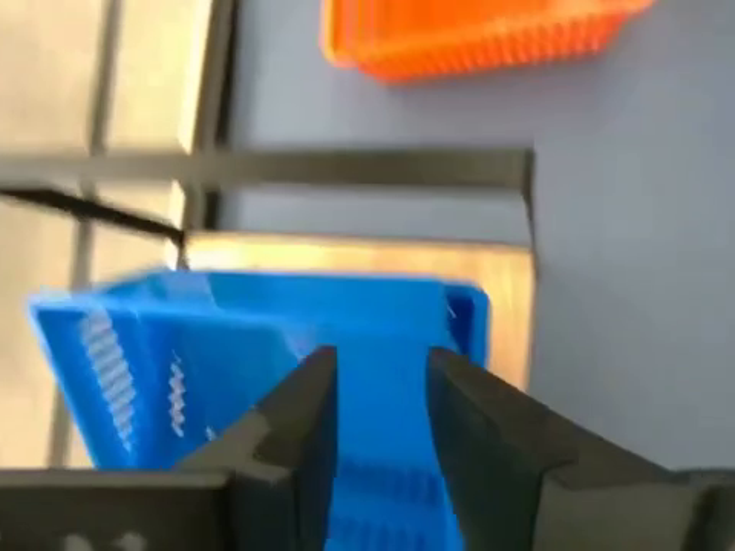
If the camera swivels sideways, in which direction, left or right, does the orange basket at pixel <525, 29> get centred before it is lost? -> right
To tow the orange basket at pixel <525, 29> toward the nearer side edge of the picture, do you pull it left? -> no
